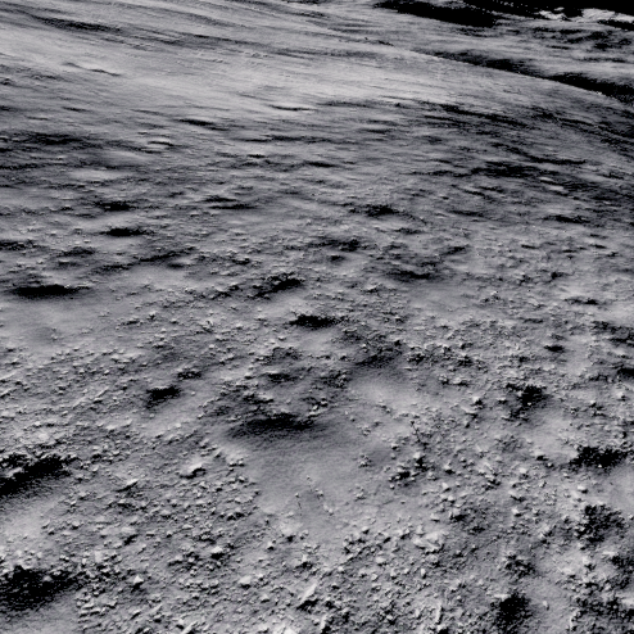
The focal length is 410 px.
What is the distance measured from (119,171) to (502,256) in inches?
355

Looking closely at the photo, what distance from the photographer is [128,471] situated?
14.0 ft

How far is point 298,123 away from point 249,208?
7787 millimetres

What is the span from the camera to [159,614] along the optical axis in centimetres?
339

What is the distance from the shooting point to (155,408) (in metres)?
4.85

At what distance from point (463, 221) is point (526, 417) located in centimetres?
624

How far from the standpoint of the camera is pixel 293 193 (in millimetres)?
10065

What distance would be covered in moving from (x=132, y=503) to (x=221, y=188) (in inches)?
298

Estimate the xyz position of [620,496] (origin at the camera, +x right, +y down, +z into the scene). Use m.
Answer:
(3.42, 2.01, 4.42)

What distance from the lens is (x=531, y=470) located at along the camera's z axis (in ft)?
15.1

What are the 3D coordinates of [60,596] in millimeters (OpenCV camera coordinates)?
(-1963, 2155, 3445)

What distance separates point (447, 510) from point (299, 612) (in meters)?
1.69

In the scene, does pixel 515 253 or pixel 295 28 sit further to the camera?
pixel 295 28

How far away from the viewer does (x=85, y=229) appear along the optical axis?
777 cm

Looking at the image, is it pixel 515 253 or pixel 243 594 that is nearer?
pixel 243 594

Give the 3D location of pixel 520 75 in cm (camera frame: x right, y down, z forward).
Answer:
(2196, -2608, 4159)

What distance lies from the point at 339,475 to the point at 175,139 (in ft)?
36.8

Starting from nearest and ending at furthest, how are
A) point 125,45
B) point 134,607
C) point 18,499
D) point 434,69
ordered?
point 134,607, point 18,499, point 125,45, point 434,69

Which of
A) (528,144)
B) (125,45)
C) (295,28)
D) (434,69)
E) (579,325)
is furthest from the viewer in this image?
(295,28)

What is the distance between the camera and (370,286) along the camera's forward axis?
7218mm

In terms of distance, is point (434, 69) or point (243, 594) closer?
point (243, 594)

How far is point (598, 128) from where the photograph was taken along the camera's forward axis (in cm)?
2573

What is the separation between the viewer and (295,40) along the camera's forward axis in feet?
130
